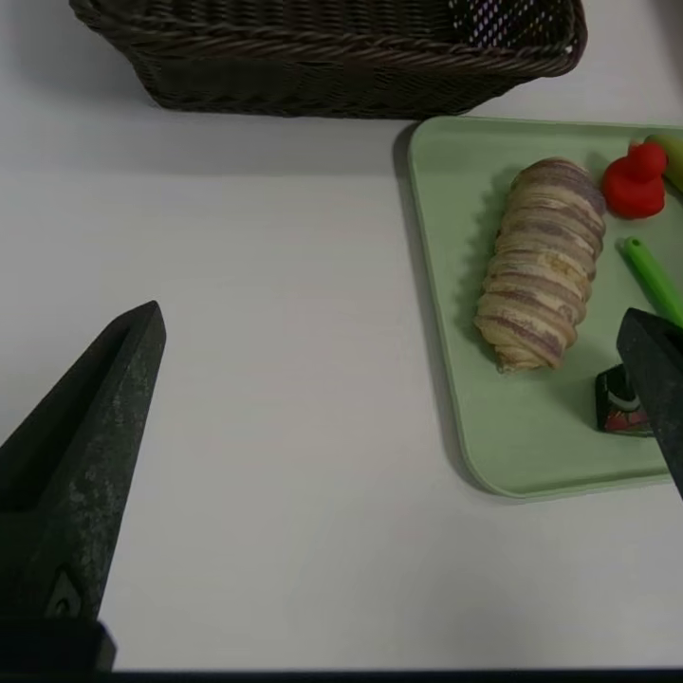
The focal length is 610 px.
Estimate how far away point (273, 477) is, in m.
0.341
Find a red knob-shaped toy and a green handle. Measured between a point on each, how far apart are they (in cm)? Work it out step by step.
Red knob-shaped toy: at (632, 186), depth ≈ 43.9 cm
Green handle: at (657, 286), depth ≈ 43.0 cm
Gap across the image ≈ 7.4 cm
Depth gap = 43.9 - 43.0 = 0.9 cm
Distance = sqrt(gap across the image^2 + depth gap^2) = sqrt(7.4^2 + 0.9^2) = 7.5 cm
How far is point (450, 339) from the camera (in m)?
0.392
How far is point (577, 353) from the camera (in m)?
0.410
